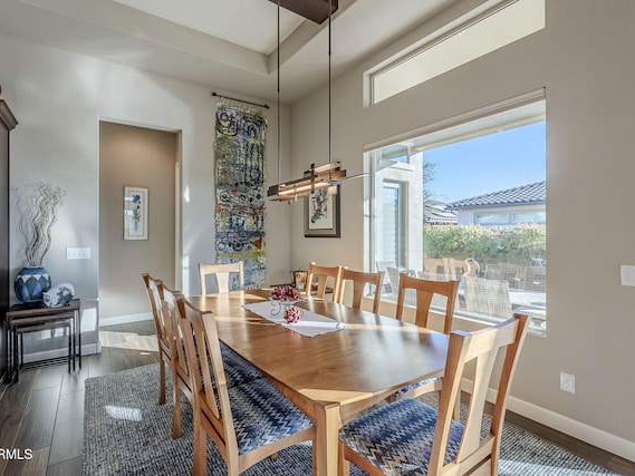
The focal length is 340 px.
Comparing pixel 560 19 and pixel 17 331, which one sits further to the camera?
pixel 17 331

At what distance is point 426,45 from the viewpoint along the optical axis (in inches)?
126

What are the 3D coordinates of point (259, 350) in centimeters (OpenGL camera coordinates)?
(-28, -54, -162)

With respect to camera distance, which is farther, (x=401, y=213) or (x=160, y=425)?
(x=401, y=213)

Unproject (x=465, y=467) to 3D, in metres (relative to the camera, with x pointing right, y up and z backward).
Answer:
(0.53, -0.82, -1.24)

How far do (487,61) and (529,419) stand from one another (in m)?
2.66

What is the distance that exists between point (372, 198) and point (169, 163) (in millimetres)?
3324

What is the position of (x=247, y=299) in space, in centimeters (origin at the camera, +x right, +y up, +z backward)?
(-58, -50, -278)

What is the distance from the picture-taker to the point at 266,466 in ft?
6.21

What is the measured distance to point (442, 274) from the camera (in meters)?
3.18

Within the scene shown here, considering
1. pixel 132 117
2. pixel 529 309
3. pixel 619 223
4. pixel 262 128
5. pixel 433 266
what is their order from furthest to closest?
pixel 262 128 → pixel 132 117 → pixel 433 266 → pixel 529 309 → pixel 619 223

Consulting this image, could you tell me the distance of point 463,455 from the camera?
120cm

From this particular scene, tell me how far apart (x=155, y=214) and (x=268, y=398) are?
14.2 feet

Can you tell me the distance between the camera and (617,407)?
2.08m

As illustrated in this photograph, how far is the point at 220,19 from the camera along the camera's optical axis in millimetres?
3483

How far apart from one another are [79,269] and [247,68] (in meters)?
2.92

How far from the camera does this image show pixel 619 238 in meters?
2.08

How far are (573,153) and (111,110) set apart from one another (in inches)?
170

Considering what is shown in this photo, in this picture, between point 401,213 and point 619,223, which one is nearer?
point 619,223

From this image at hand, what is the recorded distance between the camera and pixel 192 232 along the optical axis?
4308mm

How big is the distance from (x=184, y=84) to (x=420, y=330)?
160 inches

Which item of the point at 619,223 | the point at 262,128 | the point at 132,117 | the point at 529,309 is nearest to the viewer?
the point at 619,223

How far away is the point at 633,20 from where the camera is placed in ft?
6.64
